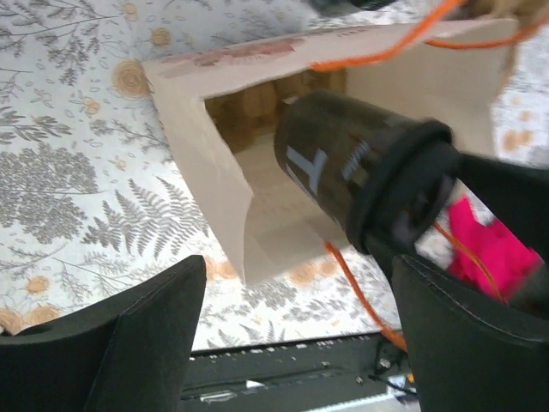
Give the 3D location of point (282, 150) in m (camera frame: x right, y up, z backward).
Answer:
(0.006, 0.036, -0.242)

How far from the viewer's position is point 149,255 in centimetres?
46.0

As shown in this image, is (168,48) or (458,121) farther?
(168,48)

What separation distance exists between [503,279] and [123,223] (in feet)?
2.046

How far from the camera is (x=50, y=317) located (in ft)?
1.438

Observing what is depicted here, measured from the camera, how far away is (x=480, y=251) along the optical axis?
1.970 ft

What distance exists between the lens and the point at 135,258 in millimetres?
456

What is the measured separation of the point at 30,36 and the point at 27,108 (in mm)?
69

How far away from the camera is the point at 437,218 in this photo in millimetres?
219

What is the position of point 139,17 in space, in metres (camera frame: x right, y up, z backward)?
(-0.143, 0.201, -0.407)

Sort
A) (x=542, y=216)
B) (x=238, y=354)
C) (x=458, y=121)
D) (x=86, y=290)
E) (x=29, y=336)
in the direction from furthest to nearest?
(x=238, y=354)
(x=86, y=290)
(x=458, y=121)
(x=542, y=216)
(x=29, y=336)

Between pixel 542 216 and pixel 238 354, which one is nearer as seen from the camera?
pixel 542 216

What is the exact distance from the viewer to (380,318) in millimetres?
598

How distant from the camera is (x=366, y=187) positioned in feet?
0.593

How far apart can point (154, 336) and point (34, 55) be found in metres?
0.398

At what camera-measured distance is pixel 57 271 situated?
1.415 feet

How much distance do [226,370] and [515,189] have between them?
18.16 inches

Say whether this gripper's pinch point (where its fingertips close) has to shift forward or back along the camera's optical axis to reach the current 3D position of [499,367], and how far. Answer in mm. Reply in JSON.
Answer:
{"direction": "back", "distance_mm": 85}

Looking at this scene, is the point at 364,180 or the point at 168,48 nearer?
the point at 364,180

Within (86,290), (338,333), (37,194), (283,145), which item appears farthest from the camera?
(338,333)

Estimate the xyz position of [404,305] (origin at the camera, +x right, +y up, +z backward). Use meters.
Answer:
(0.046, -0.035, -0.127)

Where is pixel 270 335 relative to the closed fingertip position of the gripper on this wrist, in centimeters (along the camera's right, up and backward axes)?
(-1.6, -16.8, -39.0)

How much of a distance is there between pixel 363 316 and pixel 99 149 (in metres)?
0.447

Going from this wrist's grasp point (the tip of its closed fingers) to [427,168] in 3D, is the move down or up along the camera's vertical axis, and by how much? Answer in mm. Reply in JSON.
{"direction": "up", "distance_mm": 39}

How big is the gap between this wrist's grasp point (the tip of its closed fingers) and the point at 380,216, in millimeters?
58

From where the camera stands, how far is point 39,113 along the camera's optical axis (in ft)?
1.300

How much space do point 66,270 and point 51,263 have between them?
1.7 centimetres
